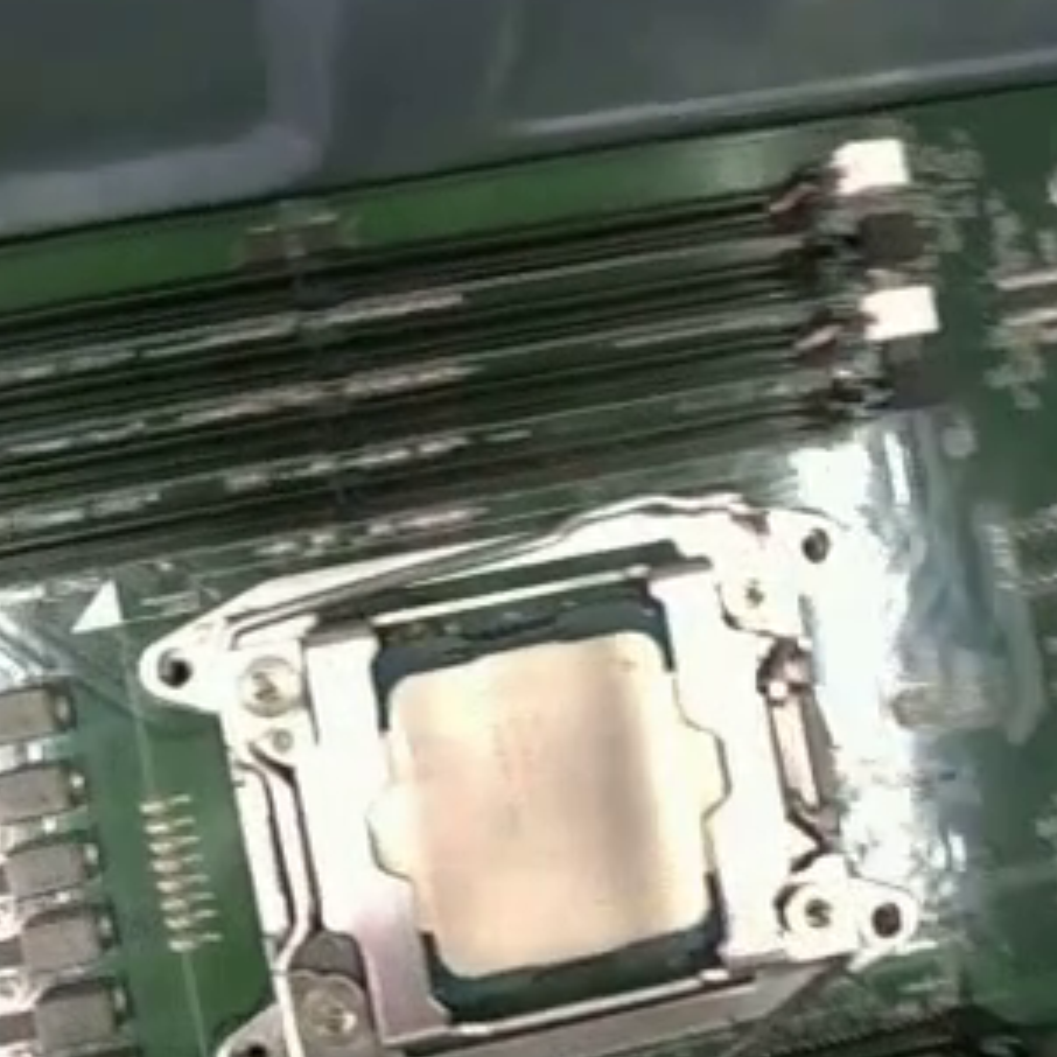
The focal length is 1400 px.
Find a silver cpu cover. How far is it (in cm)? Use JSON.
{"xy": [526, 810], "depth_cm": 19.2}
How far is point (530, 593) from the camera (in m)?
0.196
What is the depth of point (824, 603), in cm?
20.5
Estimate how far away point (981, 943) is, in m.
0.207
